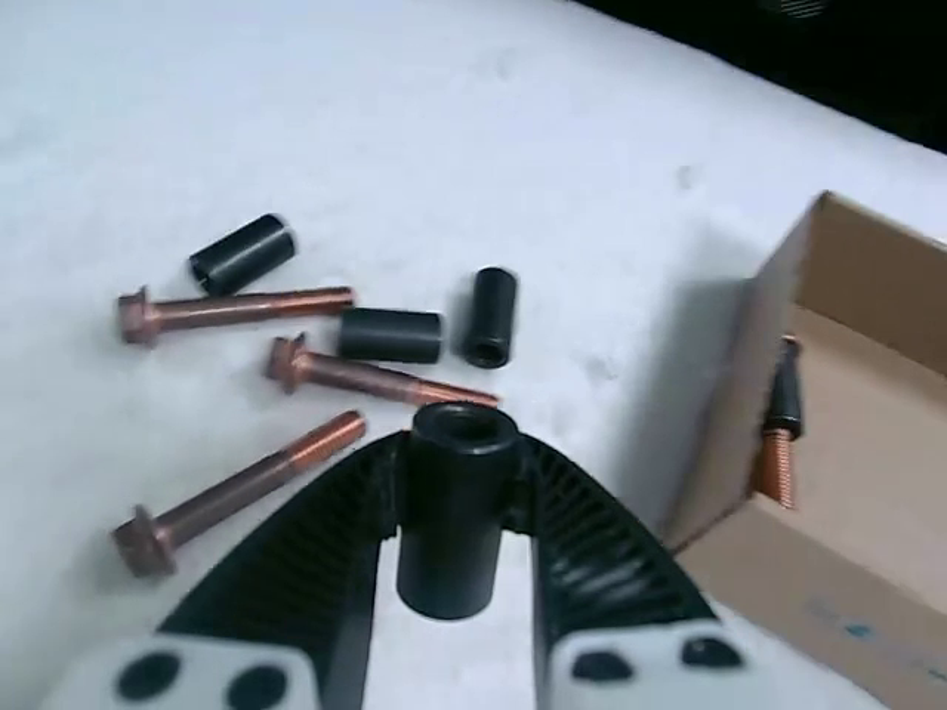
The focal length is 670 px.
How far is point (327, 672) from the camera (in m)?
0.075
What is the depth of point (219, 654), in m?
0.076
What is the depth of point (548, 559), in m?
0.096
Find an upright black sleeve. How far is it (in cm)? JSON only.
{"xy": [452, 505], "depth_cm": 12.3}
